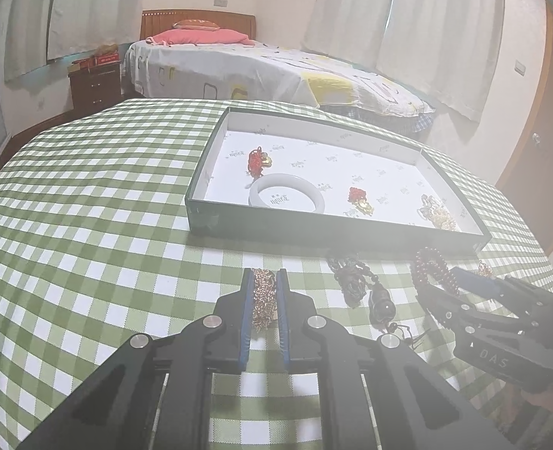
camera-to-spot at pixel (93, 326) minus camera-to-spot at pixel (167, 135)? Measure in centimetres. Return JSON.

{"estimate_cm": -18.4}

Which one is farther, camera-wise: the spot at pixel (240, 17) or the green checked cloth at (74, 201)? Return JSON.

{"estimate": "spot at pixel (240, 17)"}

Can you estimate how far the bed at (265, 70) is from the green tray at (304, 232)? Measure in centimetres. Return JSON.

{"estimate_cm": 57.5}

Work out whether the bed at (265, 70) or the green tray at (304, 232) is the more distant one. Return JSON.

{"estimate": "bed"}

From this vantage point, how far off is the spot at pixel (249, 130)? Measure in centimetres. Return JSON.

{"estimate_cm": 32.2}

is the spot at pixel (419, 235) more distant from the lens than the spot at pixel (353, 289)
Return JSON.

{"estimate": true}

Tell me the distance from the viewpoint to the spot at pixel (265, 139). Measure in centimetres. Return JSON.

{"estimate_cm": 31.2}

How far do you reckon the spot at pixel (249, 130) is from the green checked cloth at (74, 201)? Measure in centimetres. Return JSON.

{"estimate_cm": 25.0}

